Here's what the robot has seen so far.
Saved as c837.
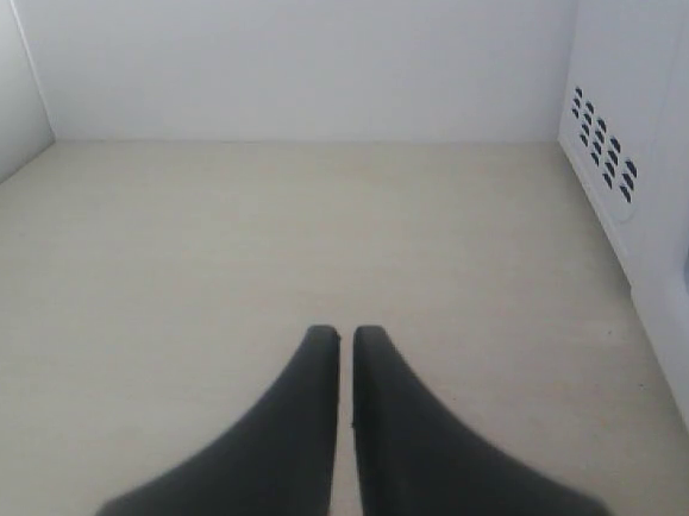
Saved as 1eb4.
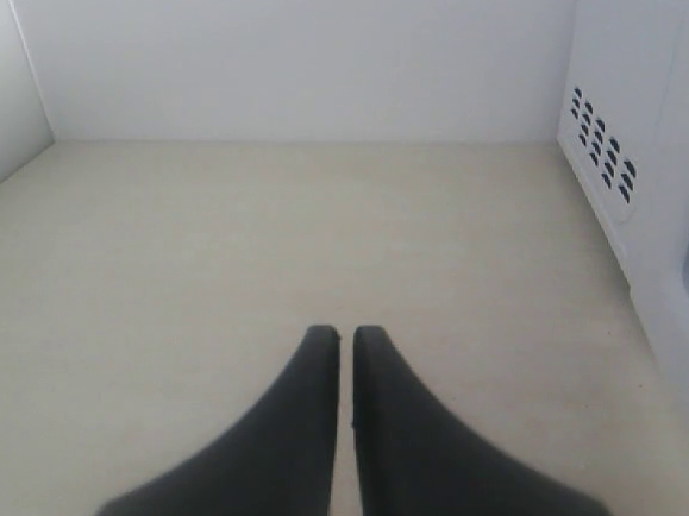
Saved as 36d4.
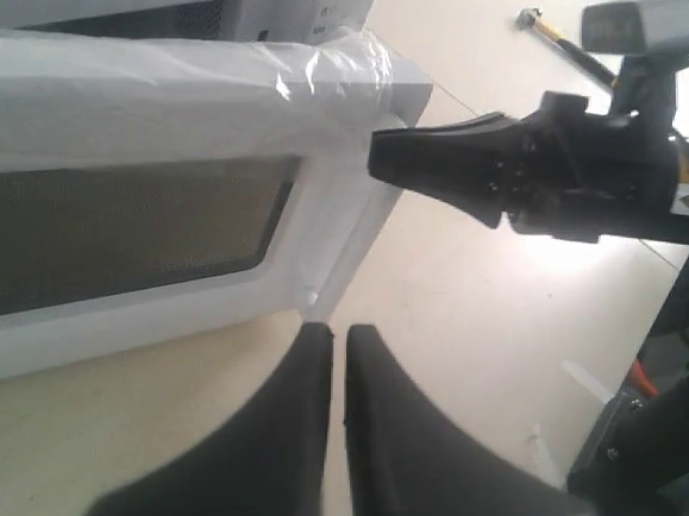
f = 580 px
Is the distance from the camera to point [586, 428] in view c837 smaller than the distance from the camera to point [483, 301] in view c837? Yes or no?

Yes.

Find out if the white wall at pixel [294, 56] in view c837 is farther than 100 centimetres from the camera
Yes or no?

No.

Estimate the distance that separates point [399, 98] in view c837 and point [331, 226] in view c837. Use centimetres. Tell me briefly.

Roughly 19.4 centimetres.

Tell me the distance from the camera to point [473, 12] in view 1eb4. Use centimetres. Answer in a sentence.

I'd estimate 56.8 centimetres.

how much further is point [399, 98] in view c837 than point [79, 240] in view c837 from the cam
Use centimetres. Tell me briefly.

Around 11.0 centimetres deeper.

